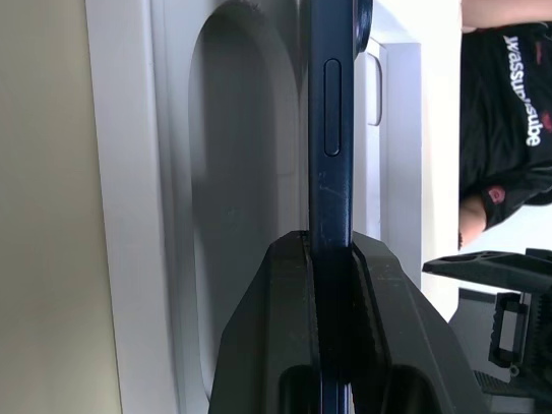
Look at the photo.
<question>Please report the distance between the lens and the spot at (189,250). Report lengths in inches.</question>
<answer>~3.7 in</answer>
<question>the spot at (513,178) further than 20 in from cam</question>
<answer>yep</answer>
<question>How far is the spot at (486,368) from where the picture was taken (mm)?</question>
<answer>~191 mm</answer>
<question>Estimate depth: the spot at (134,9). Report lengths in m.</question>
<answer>~0.080 m</answer>
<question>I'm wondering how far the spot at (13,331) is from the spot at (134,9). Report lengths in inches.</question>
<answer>~2.8 in</answer>
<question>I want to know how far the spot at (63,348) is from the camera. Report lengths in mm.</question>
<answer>~93 mm</answer>
